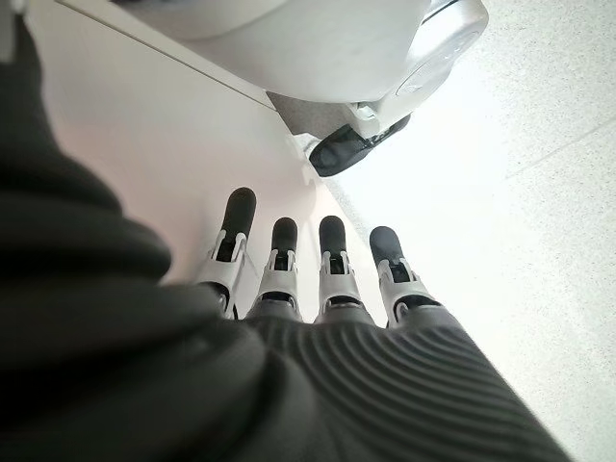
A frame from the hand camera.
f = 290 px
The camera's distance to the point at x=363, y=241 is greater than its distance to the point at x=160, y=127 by 40.4 centimeters.
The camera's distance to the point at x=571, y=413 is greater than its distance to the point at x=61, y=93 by 42.5 centimeters.
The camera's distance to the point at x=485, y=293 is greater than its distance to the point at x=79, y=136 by 42.4 centimeters.
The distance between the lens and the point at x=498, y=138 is 47.1 centimeters.
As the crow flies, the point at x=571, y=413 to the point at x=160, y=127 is 82.9 centimeters.
